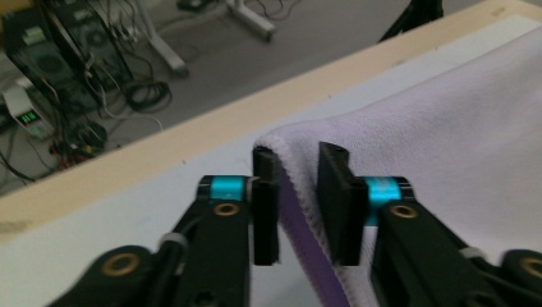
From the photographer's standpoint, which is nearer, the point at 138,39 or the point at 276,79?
the point at 276,79

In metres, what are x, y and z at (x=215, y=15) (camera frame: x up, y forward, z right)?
(0.936, 1.879, -0.380)

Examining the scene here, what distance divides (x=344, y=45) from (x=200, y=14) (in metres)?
1.021

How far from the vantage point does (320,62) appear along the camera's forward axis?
1500 mm

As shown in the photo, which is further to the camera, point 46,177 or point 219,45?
point 219,45

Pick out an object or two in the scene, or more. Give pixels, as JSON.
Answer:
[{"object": "towel", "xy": [448, 147]}]

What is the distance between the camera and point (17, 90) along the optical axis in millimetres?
1278

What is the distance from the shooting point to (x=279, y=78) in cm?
143.0

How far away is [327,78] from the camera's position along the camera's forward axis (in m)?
0.401

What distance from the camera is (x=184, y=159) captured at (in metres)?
0.312

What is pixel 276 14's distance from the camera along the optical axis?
1.844m

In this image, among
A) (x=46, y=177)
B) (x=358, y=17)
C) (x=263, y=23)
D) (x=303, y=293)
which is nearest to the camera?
(x=303, y=293)

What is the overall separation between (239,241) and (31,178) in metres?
1.485

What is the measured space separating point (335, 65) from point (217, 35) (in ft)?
4.912

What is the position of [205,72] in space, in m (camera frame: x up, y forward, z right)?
(0.438, 1.493, -0.356)

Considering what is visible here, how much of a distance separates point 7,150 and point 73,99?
372mm

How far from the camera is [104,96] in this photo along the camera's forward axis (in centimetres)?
138.5

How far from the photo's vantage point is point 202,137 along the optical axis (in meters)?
0.336
